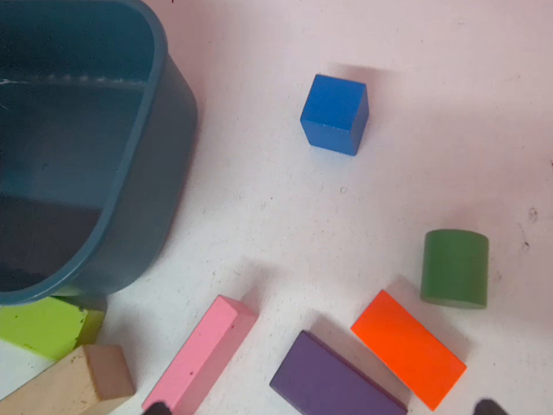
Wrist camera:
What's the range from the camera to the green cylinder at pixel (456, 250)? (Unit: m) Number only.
0.181
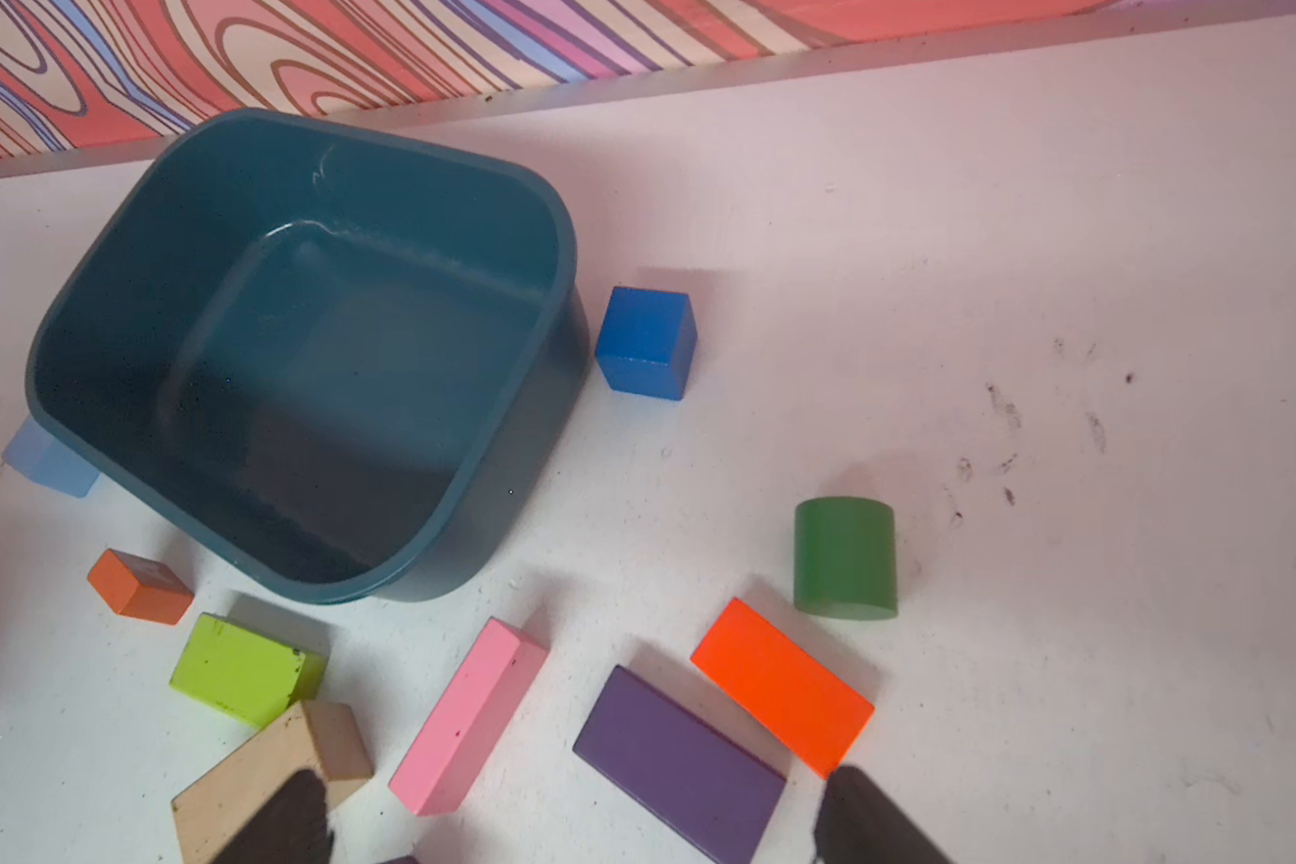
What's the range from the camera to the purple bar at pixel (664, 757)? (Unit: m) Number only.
0.209
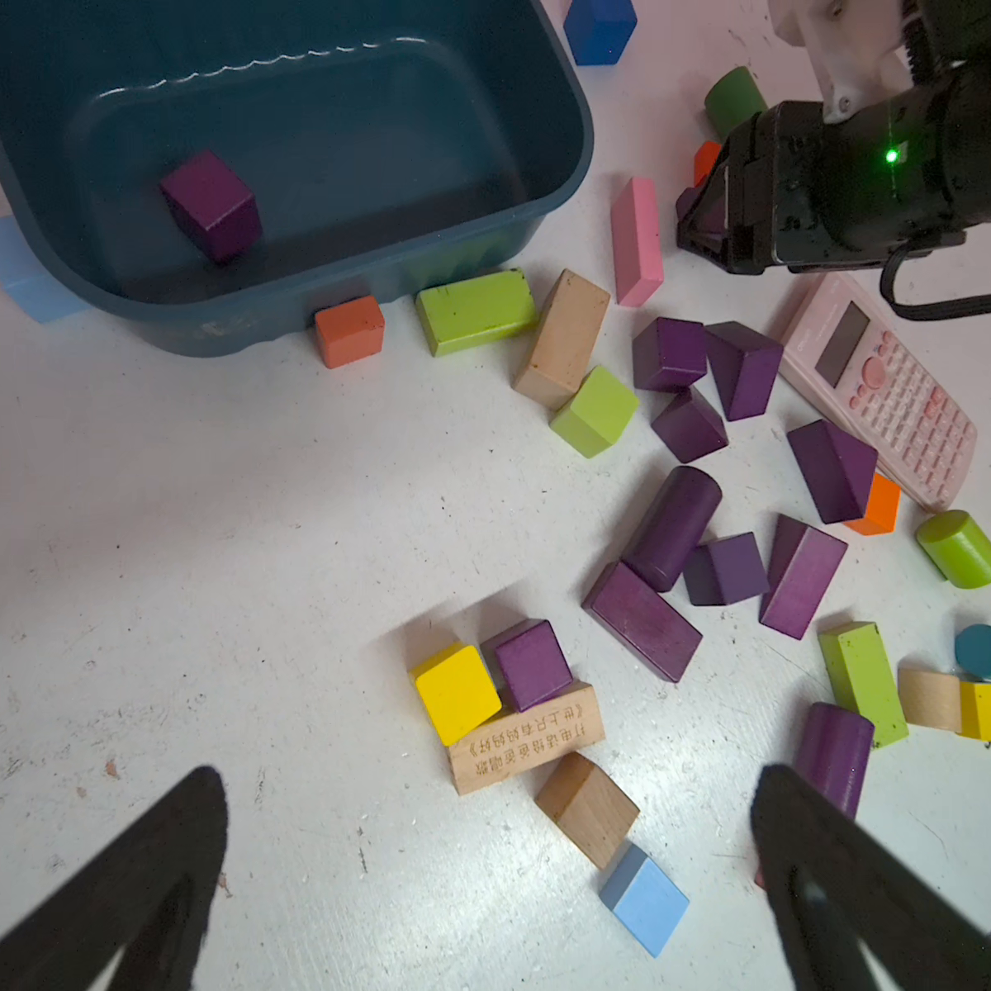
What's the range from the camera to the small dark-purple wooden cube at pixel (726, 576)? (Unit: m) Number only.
0.279
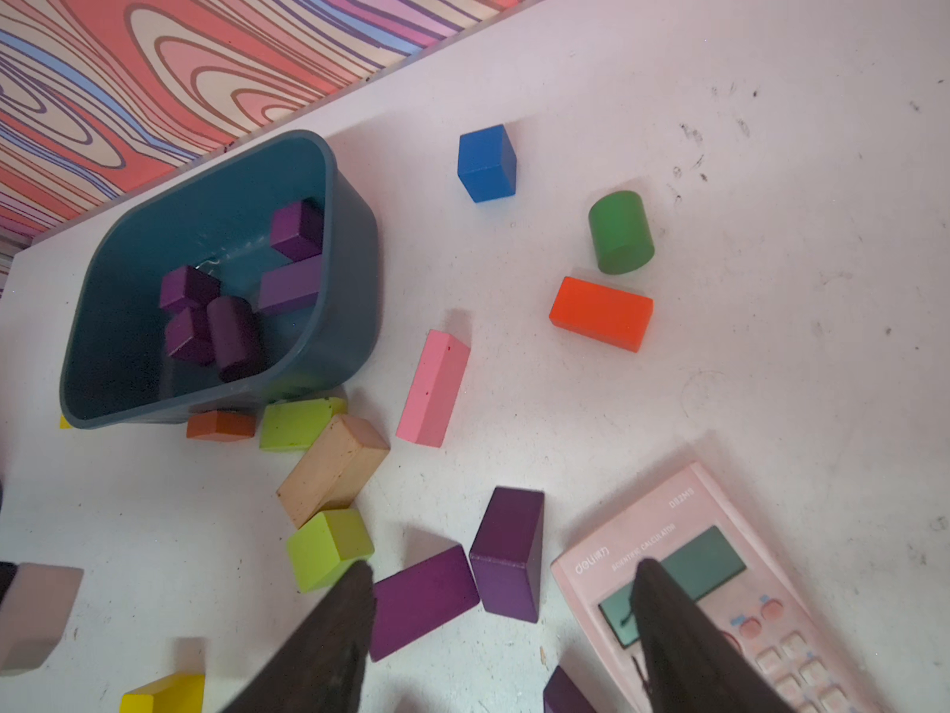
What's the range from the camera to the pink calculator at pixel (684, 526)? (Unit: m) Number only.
0.174
